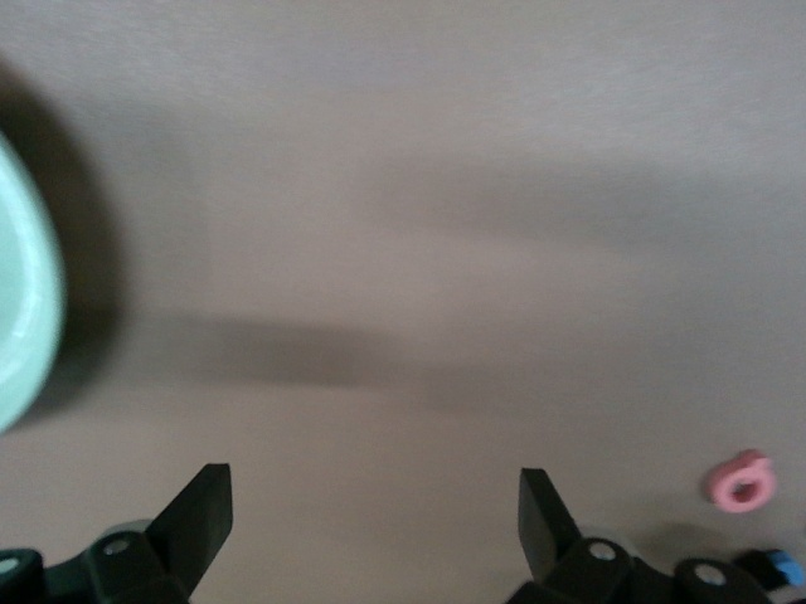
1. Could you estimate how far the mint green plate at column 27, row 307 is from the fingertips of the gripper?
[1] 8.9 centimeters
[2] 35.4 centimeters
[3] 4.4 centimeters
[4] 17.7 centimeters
[4] 17.7 centimeters
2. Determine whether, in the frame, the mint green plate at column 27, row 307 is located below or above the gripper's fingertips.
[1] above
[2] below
[1] above
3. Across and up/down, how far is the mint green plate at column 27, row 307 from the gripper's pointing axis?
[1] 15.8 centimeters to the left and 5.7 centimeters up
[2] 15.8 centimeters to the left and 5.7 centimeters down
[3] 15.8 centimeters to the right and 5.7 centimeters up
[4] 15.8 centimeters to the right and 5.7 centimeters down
[1] 15.8 centimeters to the left and 5.7 centimeters up
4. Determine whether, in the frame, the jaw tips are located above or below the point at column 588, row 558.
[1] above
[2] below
[1] above
